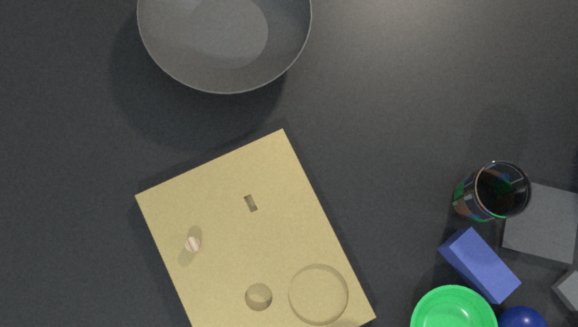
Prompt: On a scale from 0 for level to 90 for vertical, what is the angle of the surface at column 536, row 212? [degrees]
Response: 0

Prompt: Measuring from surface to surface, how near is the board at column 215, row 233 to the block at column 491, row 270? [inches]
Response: 3.2

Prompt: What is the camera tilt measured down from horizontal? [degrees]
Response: 78

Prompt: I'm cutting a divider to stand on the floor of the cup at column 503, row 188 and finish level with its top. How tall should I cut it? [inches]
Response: 2.5

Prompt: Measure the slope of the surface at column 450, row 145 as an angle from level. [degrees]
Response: 0

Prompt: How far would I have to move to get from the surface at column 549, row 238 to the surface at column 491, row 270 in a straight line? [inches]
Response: 3.1

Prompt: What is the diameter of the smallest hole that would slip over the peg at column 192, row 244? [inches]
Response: 0.5

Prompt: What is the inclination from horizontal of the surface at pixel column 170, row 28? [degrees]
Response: 39

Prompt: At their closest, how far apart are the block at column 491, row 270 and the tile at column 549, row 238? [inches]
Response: 0.7

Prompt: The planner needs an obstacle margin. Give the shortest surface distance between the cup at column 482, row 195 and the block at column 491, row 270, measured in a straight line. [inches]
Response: 0.4

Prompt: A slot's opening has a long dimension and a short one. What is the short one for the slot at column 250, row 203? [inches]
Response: 0.3

